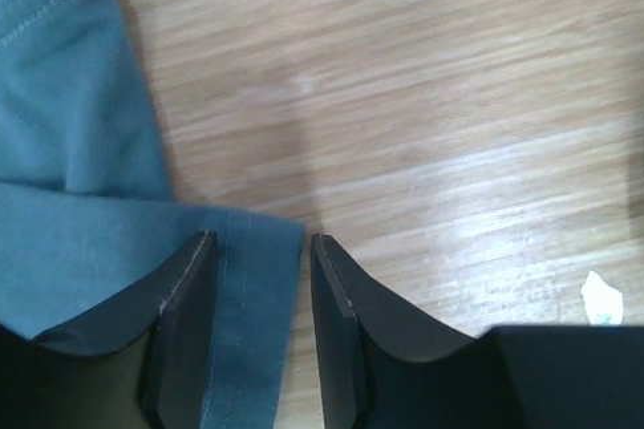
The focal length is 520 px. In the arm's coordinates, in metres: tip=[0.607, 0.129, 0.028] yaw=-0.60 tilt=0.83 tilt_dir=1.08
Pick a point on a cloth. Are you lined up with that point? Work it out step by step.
Cloth: pixel (9, 195)
Where the gripper would land, going straight down: (260, 248)
Offset right in the image: about -0.072 m
Offset up in the image: about 0.014 m
Image right, in the arm's axes = (cos(yaw), sin(yaw)) = (cos(-0.60), sin(-0.60)) = (0.825, -0.565)
Image up, in the arm's axes = (-sin(yaw), cos(yaw)) = (0.565, 0.825)
Move = offset right * image right + offset up * image up = -0.072 * (0.825, -0.565) + 0.014 * (0.565, 0.825) = (-0.051, 0.052) m
Target = tip + move = (0.607, 0.129) + (-0.051, 0.052) = (0.556, 0.181) m
Distance to move = sqrt((-0.051)^2 + 0.052^2) = 0.073 m
Lined up (within 0.02 m)? 0.073 >= 0.02, so no
